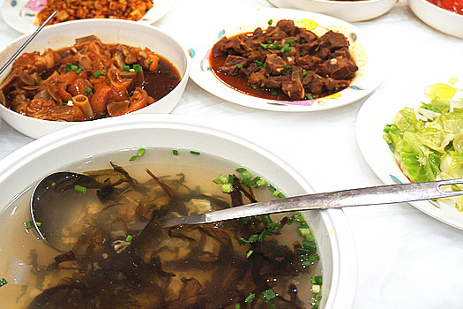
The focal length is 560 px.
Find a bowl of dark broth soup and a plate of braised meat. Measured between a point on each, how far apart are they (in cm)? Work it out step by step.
Bowl of dark broth soup: at (135, 245), depth ≈ 40.1 cm
Plate of braised meat: at (287, 61), depth ≈ 59.3 cm
Gap in the image plane ≈ 20.2 cm
Depth gap = 59.3 - 40.1 = 19.2 cm
Total distance = sqrt(gap in the image plane^2 + depth gap^2) = sqrt(20.2^2 + 19.2^2) = 27.9 cm
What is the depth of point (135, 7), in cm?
69.4
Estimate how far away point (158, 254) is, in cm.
39.7
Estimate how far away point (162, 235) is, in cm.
40.9
